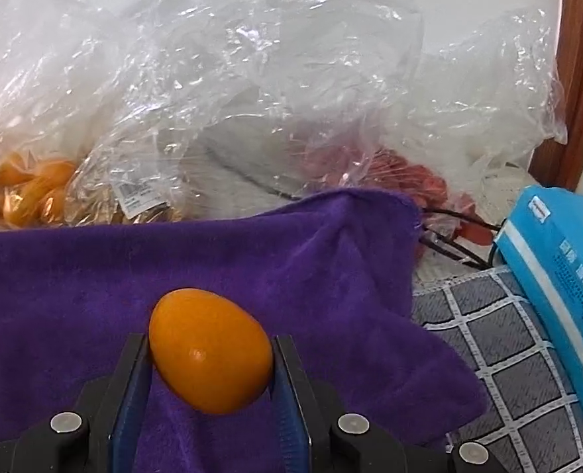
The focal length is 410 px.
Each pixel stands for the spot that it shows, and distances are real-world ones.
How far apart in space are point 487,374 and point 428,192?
148 mm

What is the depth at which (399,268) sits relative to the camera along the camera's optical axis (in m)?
0.259

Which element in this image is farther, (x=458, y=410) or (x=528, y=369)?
(x=528, y=369)

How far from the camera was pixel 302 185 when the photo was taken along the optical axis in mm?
292

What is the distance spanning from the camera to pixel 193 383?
9.7 centimetres

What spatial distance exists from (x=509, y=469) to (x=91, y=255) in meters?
0.279

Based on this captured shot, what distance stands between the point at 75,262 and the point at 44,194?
0.089 meters

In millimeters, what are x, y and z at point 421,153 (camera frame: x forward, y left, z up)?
(339, -114, 71)

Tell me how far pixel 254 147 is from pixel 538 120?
265 mm

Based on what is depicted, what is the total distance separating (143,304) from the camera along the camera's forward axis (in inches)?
9.03

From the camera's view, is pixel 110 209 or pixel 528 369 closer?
pixel 528 369

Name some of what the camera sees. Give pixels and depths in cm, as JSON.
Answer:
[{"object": "smooth oval orange fruit", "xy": [211, 349], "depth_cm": 9.9}]

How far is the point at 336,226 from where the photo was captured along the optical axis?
0.251 m

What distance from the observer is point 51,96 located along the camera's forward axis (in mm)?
278

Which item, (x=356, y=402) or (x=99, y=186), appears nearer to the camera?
(x=356, y=402)

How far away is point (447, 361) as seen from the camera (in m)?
0.176

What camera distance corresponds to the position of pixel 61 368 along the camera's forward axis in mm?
190

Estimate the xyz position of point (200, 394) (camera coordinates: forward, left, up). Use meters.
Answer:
(0.097, 0.022, -0.041)
